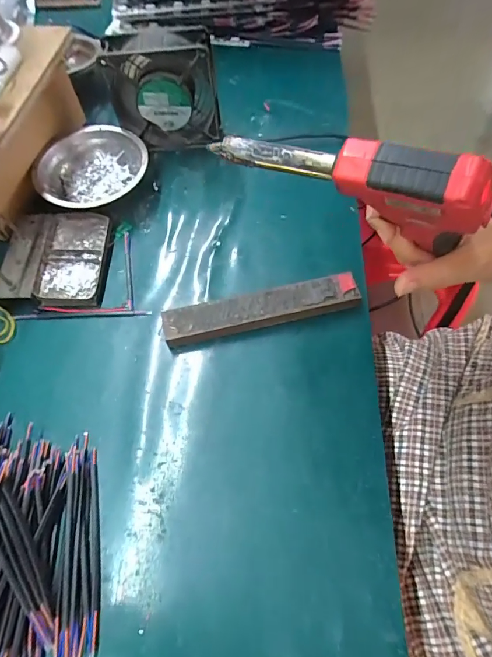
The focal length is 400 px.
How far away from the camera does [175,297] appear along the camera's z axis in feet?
1.346

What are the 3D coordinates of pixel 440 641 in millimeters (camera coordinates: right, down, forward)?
(173, 277, 350)

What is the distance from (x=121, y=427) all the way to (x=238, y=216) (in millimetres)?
259

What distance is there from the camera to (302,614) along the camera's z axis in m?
0.286

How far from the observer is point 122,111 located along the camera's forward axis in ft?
1.563

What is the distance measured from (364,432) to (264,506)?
105 mm

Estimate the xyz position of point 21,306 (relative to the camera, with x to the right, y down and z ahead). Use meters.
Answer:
(-0.231, -0.022, 0.406)

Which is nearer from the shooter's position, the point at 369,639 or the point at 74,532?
the point at 369,639

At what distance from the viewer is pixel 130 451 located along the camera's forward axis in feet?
1.115

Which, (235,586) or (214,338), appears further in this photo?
(214,338)

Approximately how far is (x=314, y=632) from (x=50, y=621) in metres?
0.187

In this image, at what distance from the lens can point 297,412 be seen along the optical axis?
352 mm

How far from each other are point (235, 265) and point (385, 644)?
1.122 feet

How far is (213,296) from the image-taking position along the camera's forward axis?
408mm

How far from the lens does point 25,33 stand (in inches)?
17.89

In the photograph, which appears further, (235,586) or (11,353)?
(11,353)

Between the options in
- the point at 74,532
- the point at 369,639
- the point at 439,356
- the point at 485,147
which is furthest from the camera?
the point at 485,147

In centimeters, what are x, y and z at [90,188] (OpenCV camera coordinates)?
(-18.5, -16.7, 47.1)

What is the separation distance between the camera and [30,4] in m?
0.646

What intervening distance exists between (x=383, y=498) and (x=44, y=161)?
0.492 m

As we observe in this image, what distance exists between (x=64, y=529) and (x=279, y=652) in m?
0.181

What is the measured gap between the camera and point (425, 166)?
21.4 centimetres

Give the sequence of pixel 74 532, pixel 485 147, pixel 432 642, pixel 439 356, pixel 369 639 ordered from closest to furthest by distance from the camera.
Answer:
pixel 369 639 < pixel 74 532 < pixel 432 642 < pixel 439 356 < pixel 485 147
